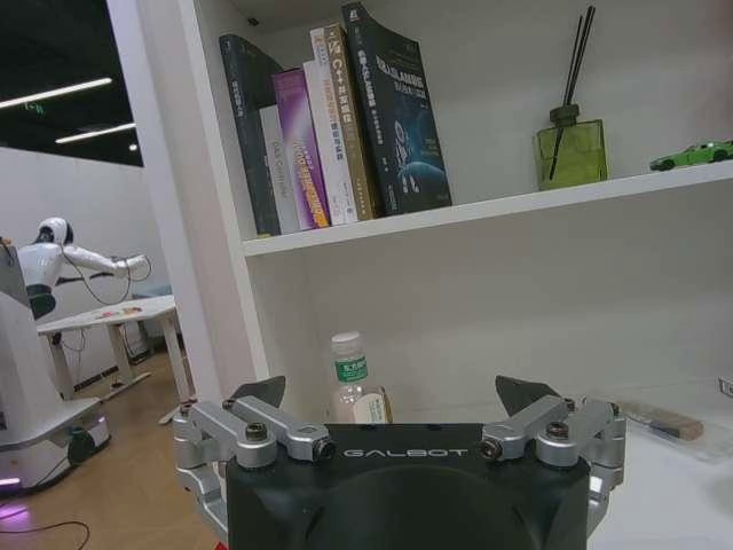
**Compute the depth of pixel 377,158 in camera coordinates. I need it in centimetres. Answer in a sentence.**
The distance from the camera to pixel 377,158 is 56 centimetres.

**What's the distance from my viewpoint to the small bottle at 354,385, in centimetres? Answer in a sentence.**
The small bottle at 354,385 has a depth from the camera of 58 centimetres.

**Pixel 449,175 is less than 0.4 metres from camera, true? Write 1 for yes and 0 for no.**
0

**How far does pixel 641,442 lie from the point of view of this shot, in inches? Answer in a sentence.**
The distance from the camera to pixel 641,442 is 23 inches.

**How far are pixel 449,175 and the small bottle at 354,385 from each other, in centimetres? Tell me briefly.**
Straight-line distance, pixel 449,175 to the small bottle at 354,385: 37 centimetres.

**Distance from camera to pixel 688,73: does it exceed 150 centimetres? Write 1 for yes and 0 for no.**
0

